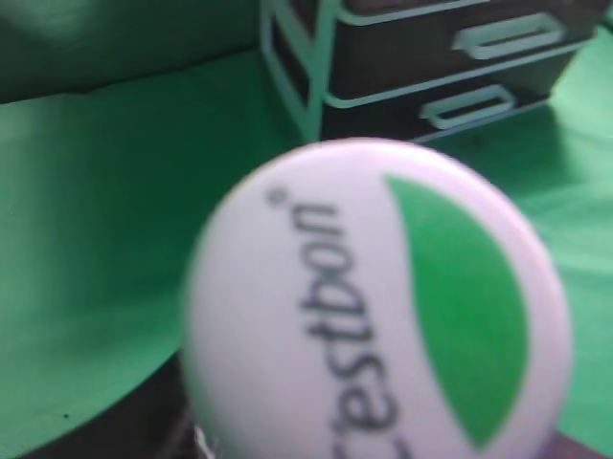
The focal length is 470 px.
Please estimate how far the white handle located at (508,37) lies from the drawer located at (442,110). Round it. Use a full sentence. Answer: Measured in 3D, the distance from the white handle located at (508,37) to the drawer located at (442,110) is 0.10 meters.
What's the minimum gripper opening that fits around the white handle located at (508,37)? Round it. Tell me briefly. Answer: The white handle located at (508,37) is roughly 0.03 meters across.
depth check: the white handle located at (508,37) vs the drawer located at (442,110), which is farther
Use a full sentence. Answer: Of the white handle located at (508,37) and the drawer located at (442,110), the one with the larger depth is the drawer.
